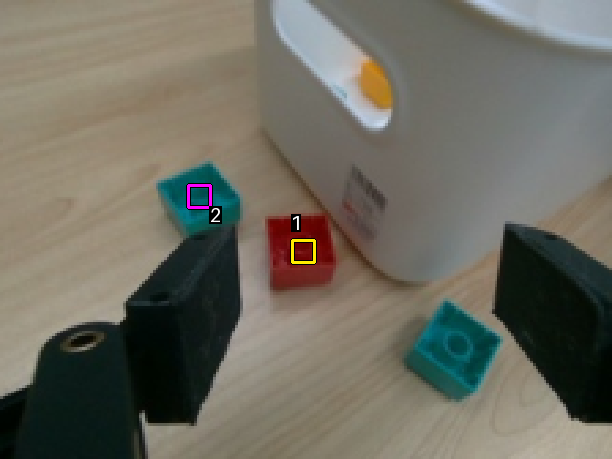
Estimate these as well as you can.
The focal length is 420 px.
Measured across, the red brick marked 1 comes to 3.2 centimeters.
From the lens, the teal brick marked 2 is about 22.0 centimeters away.
